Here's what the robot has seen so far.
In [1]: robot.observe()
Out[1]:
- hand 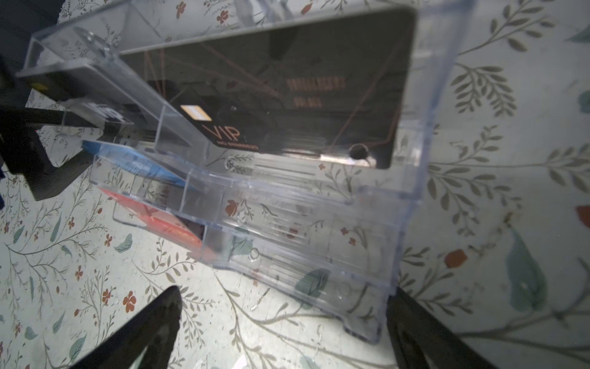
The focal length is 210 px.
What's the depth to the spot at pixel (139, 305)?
17.8 cm
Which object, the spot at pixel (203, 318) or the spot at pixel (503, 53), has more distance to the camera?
the spot at pixel (203, 318)
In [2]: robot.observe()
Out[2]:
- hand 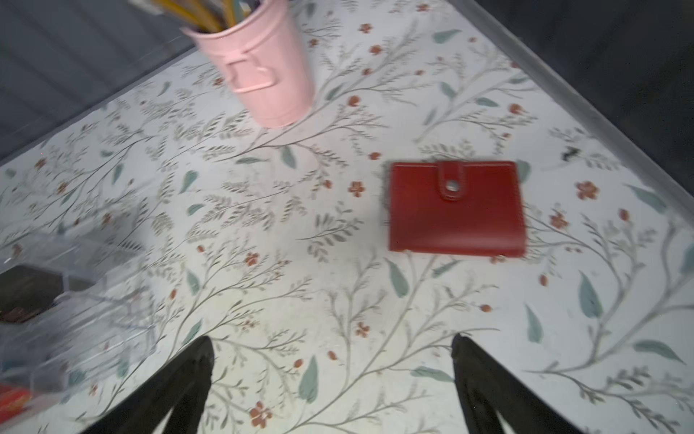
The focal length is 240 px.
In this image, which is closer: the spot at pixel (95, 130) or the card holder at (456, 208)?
the card holder at (456, 208)
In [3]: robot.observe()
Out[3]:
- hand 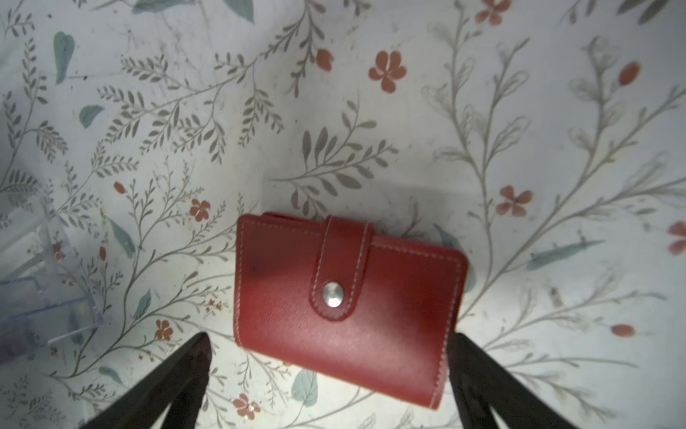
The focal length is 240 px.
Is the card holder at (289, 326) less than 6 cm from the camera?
no
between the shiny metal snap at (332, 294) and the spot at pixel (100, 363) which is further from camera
the spot at pixel (100, 363)
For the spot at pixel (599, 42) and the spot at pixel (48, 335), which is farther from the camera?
the spot at pixel (48, 335)
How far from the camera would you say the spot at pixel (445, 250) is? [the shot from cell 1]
10.2 cm
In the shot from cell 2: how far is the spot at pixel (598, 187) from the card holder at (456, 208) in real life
12.4 cm
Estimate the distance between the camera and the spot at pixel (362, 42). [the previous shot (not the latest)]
31.2 cm
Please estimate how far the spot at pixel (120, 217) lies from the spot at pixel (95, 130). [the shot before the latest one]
16.5 cm
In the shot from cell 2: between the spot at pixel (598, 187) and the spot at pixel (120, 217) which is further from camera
the spot at pixel (120, 217)
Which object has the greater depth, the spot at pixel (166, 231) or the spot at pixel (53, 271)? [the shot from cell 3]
the spot at pixel (53, 271)
